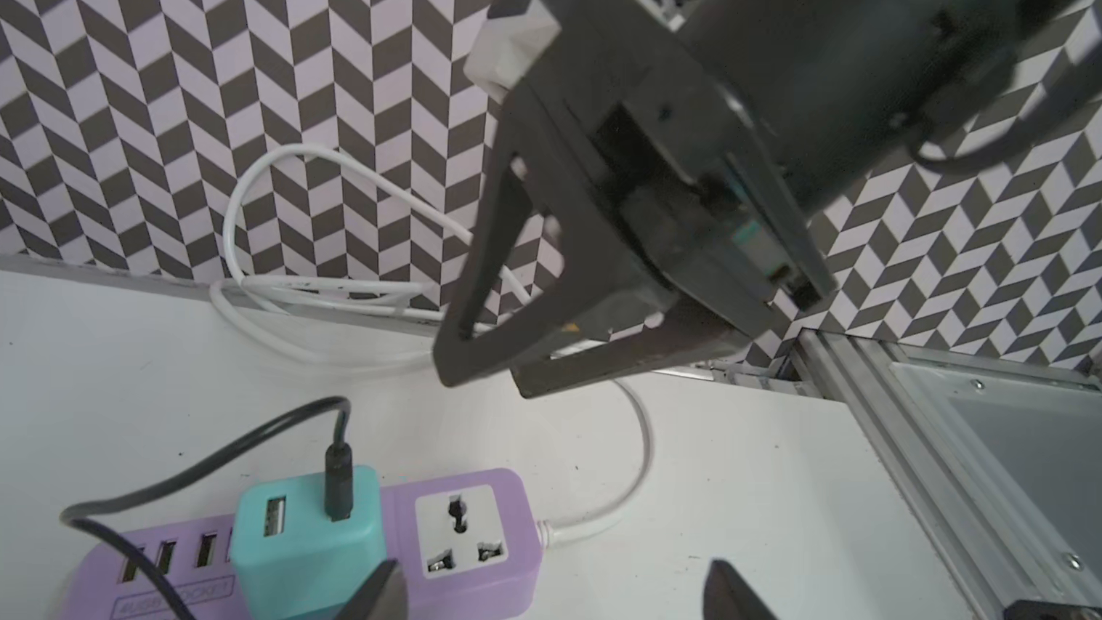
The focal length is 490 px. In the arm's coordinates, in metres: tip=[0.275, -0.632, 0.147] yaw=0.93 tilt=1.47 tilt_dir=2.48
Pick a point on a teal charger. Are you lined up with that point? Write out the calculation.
Teal charger: at (305, 559)
Spot straight below the gripper: below the image
Gap right in the image ≈ -0.060 m
Gap up in the image ≈ 0.030 m
Image right, in the arm's axes = (cos(yaw), sin(yaw)) = (cos(0.93), sin(0.93)) = (0.598, 0.802)
Image up, in the arm's axes = (-sin(yaw), cos(yaw)) = (-0.802, 0.598)
Move = gap right × image right + gap up × image up = -0.060 × (0.598, 0.802) + 0.030 × (-0.802, 0.598) = (-0.060, -0.030) m
Target = tip + move = (0.275, -0.632) + (-0.060, -0.030) = (0.215, -0.662) m
Distance to move = √((-0.060)² + (-0.030)²) = 0.067 m
Lined up (within 0.02 m)? 0.067 ≥ 0.02, so no
